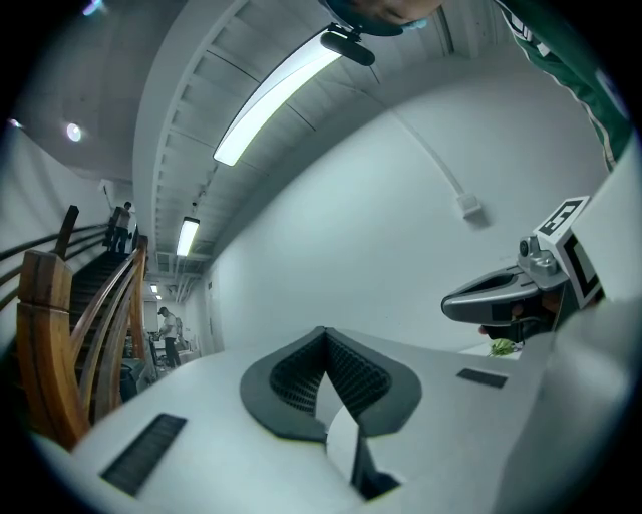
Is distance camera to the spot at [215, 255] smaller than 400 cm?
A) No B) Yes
B
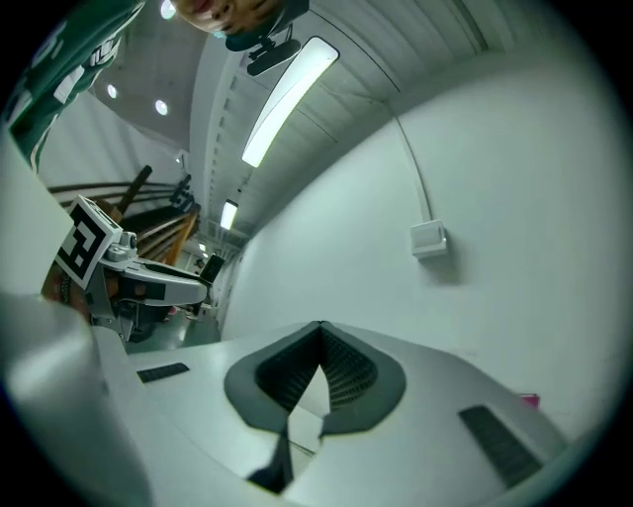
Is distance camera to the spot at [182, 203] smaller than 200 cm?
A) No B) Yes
A
